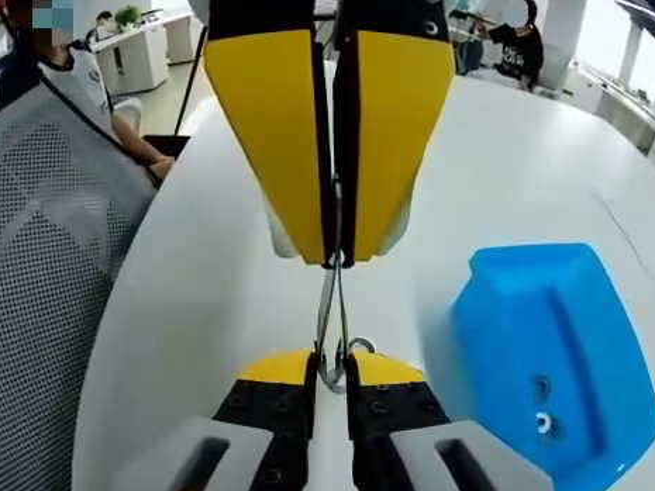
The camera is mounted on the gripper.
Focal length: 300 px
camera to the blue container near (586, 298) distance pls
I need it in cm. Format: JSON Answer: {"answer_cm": 16.1}
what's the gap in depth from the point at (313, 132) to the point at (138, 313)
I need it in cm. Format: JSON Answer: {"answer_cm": 12.5}
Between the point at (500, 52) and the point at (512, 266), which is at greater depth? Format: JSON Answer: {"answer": "point at (500, 52)"}
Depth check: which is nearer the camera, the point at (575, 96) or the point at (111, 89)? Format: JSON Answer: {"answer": "point at (575, 96)"}
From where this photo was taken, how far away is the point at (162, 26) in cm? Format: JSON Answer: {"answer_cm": 245.9}
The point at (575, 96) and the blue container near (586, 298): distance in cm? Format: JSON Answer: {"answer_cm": 336.6}
